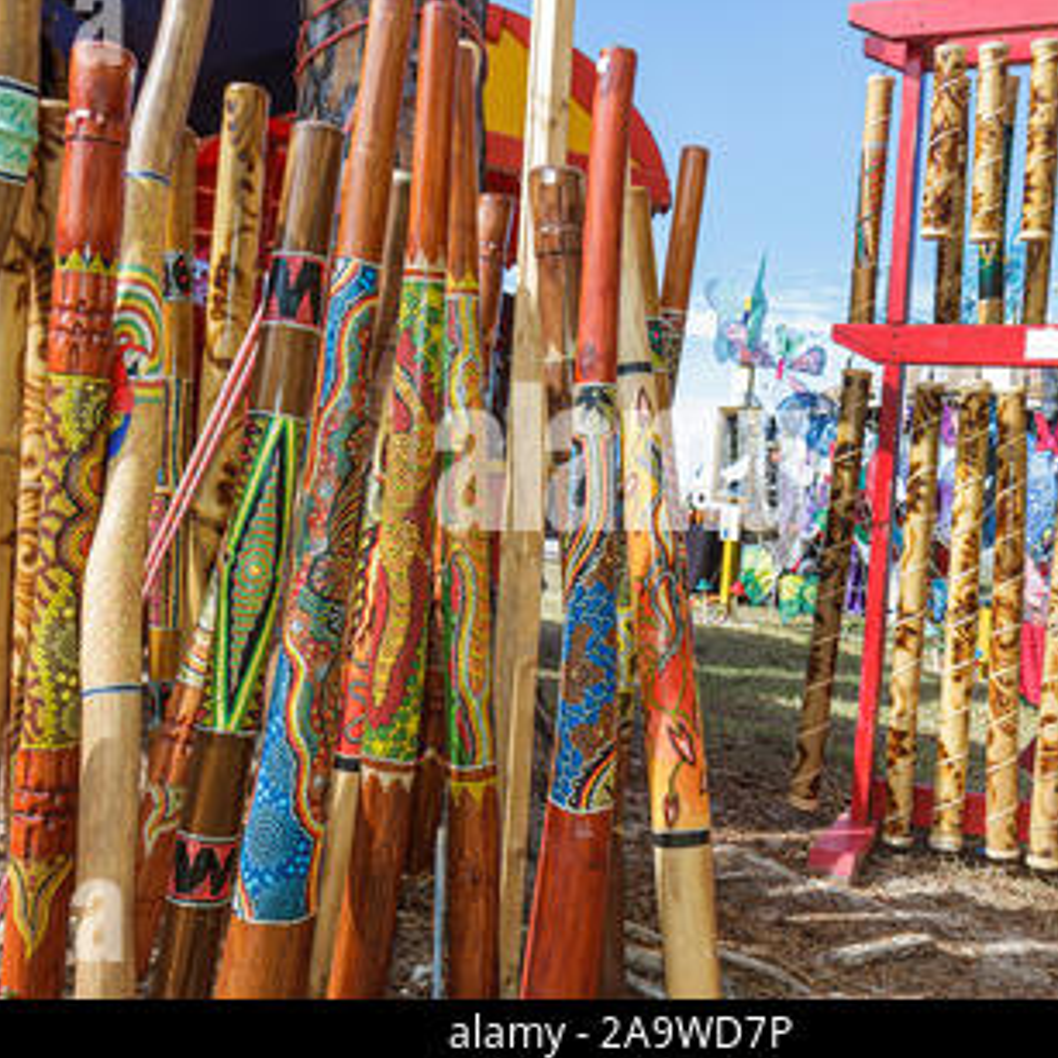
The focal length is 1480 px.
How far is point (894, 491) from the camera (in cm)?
265.6
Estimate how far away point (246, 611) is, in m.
1.477
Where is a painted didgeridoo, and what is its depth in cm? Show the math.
Position in the image: (398, 546)
Opposite edges: (363, 994), (446, 8)
Span in pixels = √((446 − 363)² + (994 − 8)²) = 989 px
True span ≈ 104.4 cm
Distance from the camera = focal length × true span / span in pixels = 1480 × 104.4 / 989 = 156.2 cm
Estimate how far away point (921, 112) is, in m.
2.649
